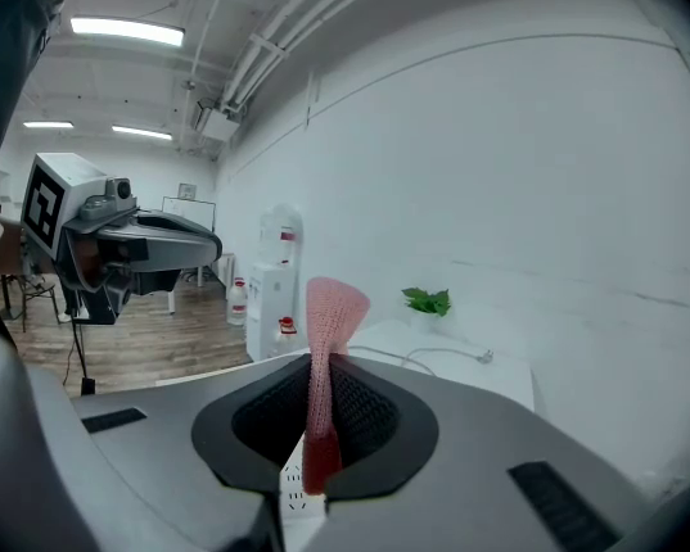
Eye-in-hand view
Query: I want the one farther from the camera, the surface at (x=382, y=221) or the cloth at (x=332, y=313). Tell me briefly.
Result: My answer is the surface at (x=382, y=221).
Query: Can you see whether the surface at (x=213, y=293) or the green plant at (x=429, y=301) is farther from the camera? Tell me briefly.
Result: The surface at (x=213, y=293), it's more distant.
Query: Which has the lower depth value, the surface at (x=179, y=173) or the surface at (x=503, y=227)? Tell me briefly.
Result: That's the surface at (x=503, y=227).
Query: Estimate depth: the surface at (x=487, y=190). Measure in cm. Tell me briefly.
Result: Roughly 62.8 centimetres.
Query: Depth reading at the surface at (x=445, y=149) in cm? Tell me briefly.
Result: 71.1 centimetres or so.
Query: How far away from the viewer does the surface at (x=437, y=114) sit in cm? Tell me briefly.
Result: Close to 70.2 centimetres.
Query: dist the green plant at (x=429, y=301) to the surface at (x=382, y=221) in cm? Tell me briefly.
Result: Best guess: 45.5 centimetres.
